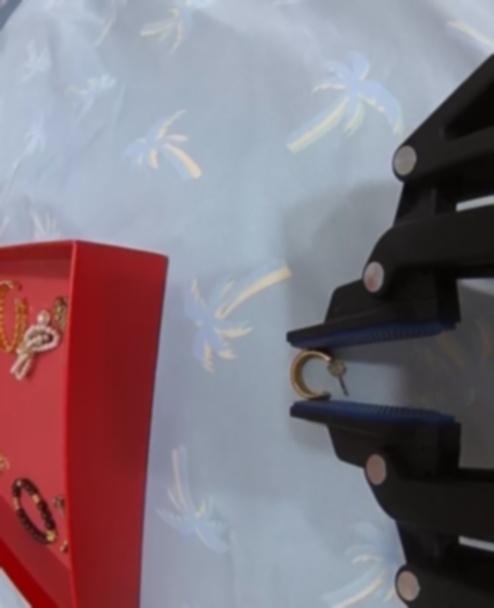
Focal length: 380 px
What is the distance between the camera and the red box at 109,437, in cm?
About 15.0 centimeters from the camera.
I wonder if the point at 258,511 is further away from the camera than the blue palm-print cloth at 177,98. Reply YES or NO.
NO
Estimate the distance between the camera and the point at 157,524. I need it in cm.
It's 16.7 centimeters away.
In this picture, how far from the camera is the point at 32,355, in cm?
Close to 23.0 centimeters.
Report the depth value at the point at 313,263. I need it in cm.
Roughly 13.1 centimeters from the viewpoint.
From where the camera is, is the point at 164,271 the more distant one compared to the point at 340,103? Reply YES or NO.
YES
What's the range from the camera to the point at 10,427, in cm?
Estimated at 26.6 centimeters.
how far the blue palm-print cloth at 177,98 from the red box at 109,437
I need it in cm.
I'd say 16.8 centimeters.
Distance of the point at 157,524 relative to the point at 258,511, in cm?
Close to 6.6 centimeters.
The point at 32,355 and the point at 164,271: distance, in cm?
approx 13.2 centimeters
